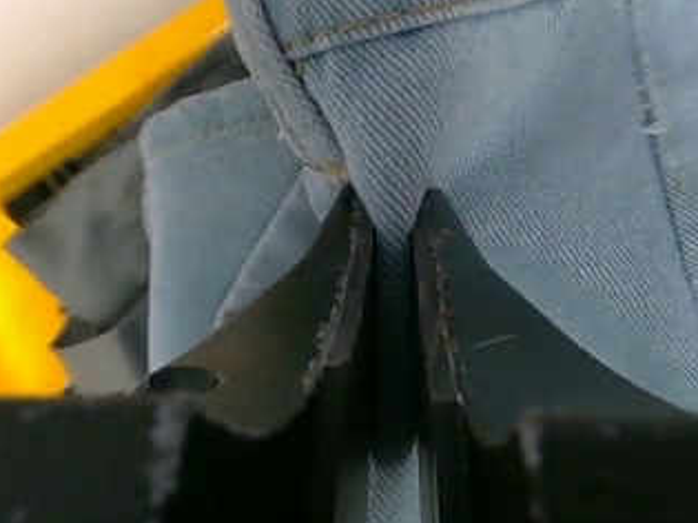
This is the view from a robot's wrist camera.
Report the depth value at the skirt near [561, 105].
5.6 in

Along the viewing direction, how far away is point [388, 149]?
4.8 in

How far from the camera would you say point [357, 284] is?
3.9 in

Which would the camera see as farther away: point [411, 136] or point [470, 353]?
point [411, 136]

